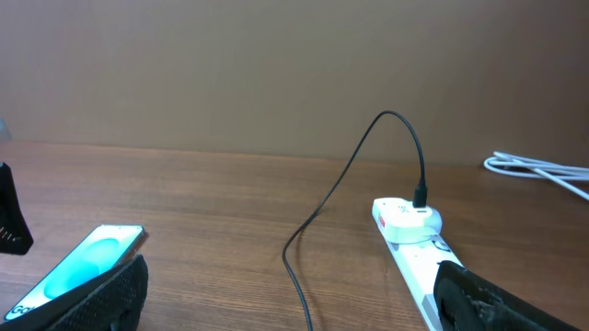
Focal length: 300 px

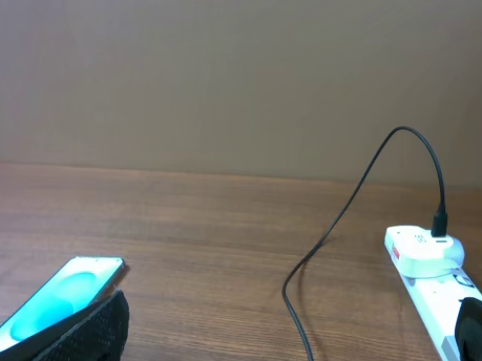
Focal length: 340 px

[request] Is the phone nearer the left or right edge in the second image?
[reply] left
